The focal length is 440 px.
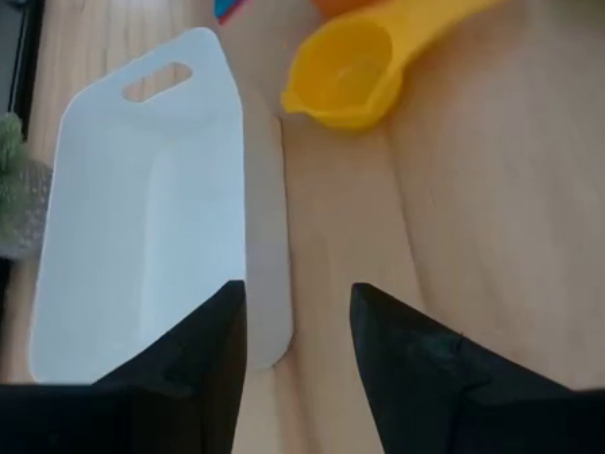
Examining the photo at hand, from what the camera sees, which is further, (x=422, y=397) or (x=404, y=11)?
(x=404, y=11)

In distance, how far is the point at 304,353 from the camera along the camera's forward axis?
241 millimetres

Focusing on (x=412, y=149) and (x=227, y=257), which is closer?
(x=412, y=149)

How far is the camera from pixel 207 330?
76 mm

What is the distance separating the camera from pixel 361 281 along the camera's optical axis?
23.9cm

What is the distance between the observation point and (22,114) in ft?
1.539

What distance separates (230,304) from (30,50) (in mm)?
572

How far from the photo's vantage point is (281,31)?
0.323 meters

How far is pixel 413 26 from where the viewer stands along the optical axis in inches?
9.18

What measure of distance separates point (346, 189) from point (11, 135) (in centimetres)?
26.3

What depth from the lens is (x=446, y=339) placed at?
7.7 cm

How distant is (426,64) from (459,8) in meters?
0.037

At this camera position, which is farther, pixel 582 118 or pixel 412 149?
pixel 412 149

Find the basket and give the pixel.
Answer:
[143, 215]

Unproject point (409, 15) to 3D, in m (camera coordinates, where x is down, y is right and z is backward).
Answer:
(-0.112, 0.056, -0.236)

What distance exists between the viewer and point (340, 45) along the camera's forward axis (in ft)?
0.876

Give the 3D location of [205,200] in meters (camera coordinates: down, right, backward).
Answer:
(-0.019, -0.069, -0.305)

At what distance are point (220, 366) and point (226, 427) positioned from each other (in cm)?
1.6
